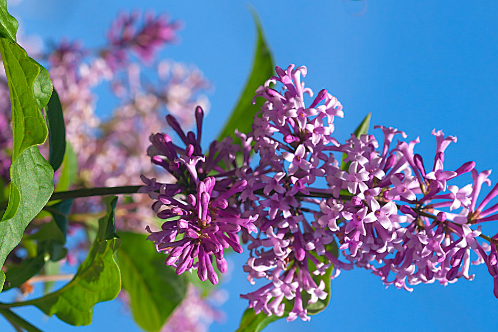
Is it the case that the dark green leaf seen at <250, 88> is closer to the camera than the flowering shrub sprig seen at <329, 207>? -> Nope.
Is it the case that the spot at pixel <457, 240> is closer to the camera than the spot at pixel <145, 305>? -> Yep.
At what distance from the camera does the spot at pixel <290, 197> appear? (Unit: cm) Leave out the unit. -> 25.4
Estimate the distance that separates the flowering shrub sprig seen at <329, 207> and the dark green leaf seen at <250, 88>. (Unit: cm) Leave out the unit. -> 12.5
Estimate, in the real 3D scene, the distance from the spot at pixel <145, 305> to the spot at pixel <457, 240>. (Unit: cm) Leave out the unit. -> 19.3
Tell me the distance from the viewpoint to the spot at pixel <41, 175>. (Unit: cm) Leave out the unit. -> 23.8
